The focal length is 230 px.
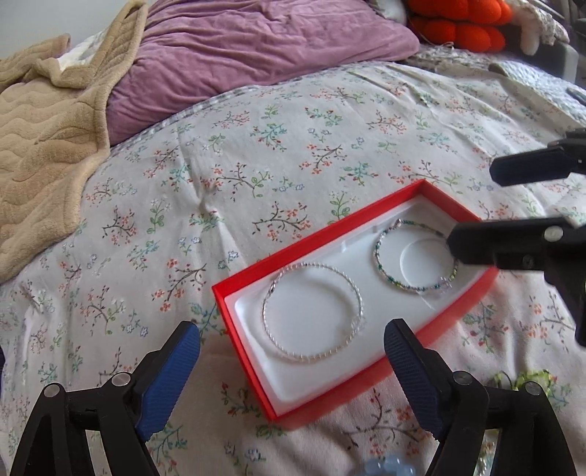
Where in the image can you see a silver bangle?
(311, 311)

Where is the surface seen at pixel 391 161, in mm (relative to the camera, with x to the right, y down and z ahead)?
(114, -99, 288)

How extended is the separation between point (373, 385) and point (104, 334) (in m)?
0.25

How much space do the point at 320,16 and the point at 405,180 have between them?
535 millimetres

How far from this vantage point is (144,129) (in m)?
0.47

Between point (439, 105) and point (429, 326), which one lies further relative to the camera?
point (439, 105)

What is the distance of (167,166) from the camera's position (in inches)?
12.76

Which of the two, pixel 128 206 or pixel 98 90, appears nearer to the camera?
pixel 128 206

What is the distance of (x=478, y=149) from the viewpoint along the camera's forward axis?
277mm

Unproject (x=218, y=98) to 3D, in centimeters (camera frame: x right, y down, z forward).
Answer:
(-14.1, -27.9, 43.8)

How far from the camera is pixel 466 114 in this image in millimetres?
328

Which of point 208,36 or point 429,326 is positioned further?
point 208,36

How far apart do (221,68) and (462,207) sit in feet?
1.75

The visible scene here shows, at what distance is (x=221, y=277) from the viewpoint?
231mm

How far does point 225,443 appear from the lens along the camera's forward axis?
0.14 metres

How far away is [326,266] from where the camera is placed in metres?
0.18

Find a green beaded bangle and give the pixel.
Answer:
[414,256]

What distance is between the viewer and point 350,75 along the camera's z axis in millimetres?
416

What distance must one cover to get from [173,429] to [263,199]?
237 millimetres

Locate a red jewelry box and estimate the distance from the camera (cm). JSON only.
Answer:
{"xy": [253, 351], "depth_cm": 14.7}
